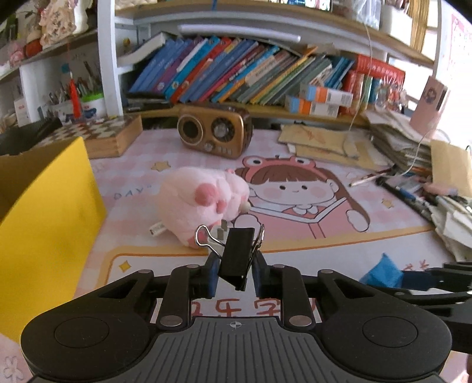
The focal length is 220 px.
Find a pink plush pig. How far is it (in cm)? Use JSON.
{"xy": [194, 197], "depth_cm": 20.1}
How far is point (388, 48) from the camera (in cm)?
42.2
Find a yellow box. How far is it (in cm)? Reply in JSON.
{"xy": [53, 211], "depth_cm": 15.4}
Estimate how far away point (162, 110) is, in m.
0.514
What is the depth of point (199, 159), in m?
0.393
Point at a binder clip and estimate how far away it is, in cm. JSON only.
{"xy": [239, 247], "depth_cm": 12.7}
